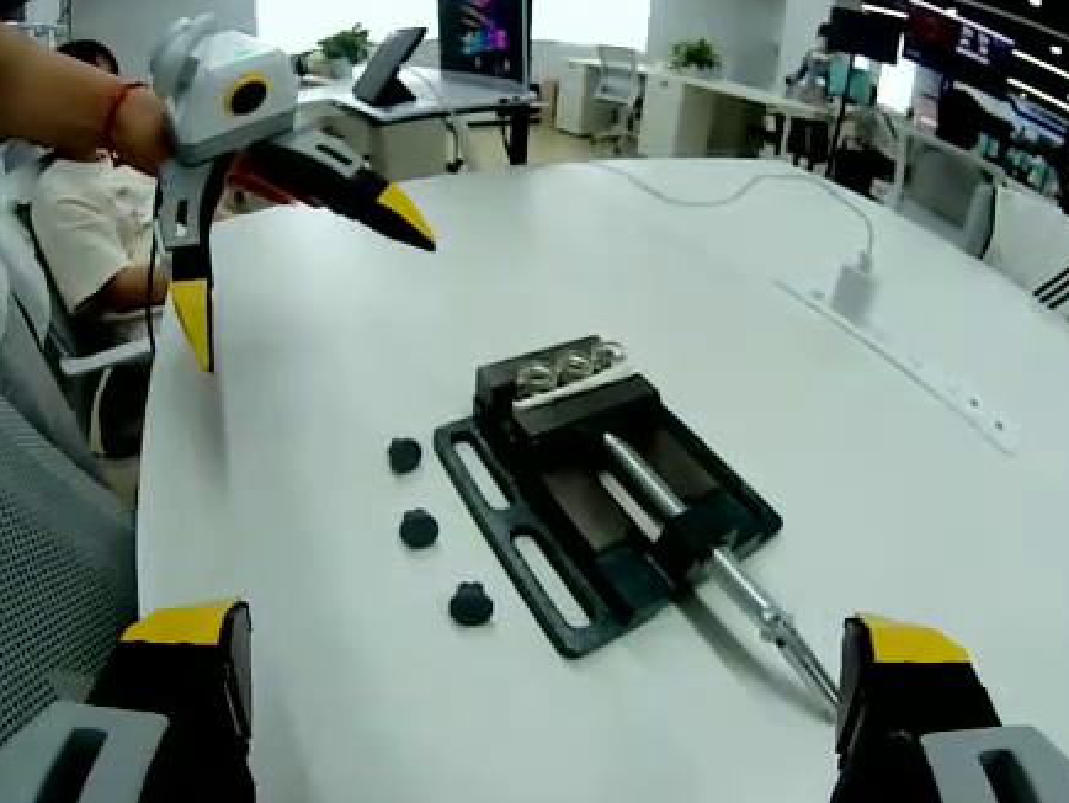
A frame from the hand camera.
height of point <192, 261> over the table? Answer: approx. 10.8 cm
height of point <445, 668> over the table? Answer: approx. 0.0 cm
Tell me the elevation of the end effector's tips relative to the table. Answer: approx. 8.7 cm
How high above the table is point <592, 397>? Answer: approx. 4.5 cm
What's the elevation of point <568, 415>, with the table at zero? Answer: approx. 4.4 cm
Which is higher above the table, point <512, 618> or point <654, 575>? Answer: point <654, 575>
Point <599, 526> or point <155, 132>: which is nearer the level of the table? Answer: point <599, 526>
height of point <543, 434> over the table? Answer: approx. 4.2 cm
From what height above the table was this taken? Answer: approx. 21.1 cm
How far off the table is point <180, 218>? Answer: approx. 12.7 cm
